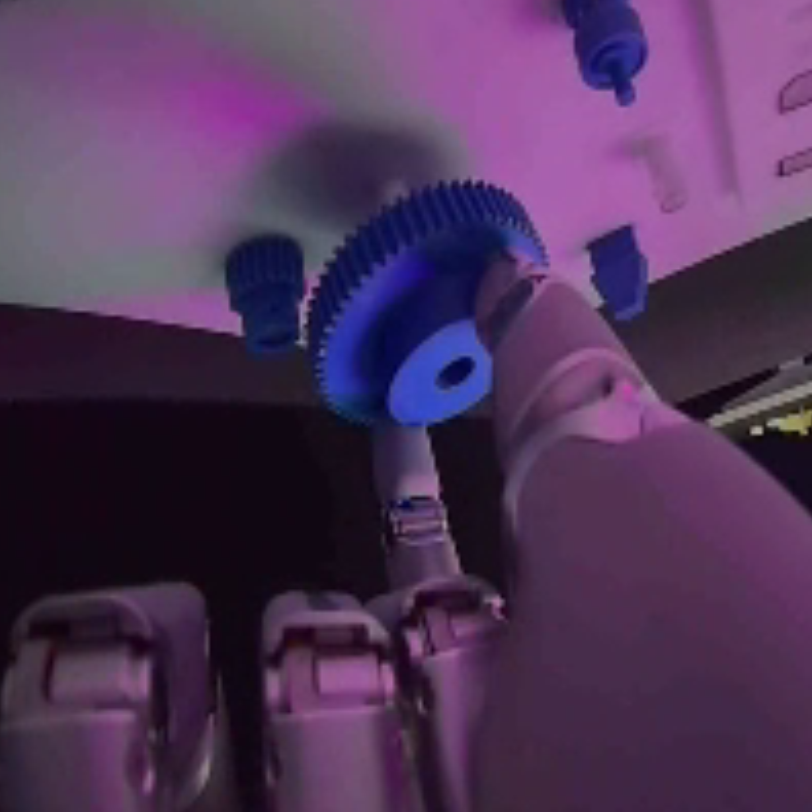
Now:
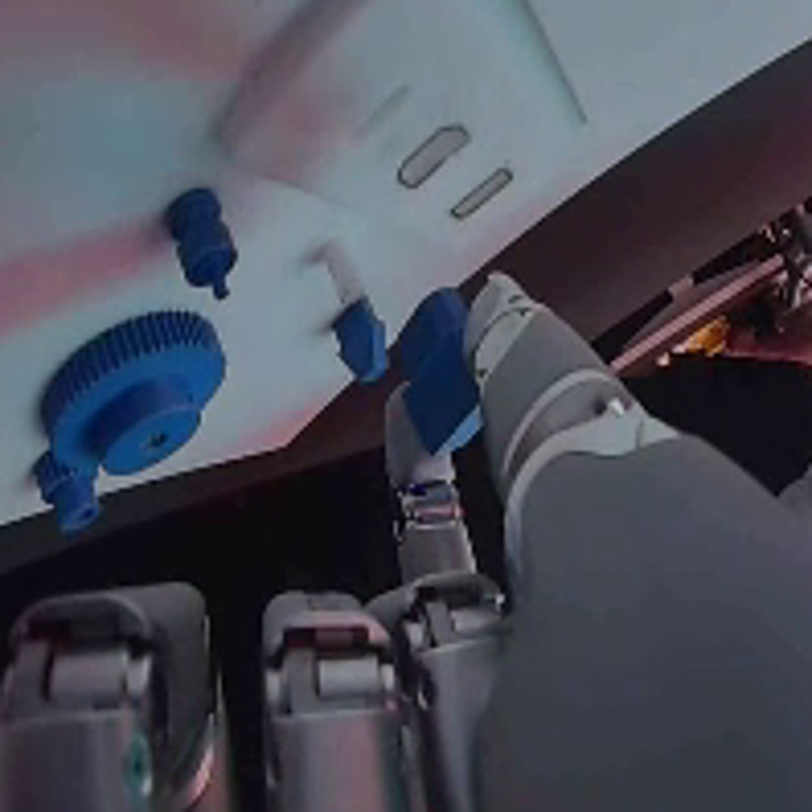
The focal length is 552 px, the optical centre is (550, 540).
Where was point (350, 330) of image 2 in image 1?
[612, 257]
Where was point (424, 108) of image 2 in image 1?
out of view
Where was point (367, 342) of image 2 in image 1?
[629, 277]
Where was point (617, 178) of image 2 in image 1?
out of view
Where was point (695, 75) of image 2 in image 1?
out of view
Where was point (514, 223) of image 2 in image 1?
[784, 215]
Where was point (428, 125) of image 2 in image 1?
out of view
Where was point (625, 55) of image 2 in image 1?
out of view
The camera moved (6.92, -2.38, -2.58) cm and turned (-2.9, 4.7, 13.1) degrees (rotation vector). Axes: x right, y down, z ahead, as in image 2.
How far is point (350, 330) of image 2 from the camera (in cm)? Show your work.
Match in image 1: (612, 257)
Lens distortion: too large to triangulate
Depth ≈ 21.3 cm
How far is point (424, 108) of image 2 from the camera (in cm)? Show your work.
Match in image 1: out of view, so can't triangulate
Depth ≈ 12.2 cm
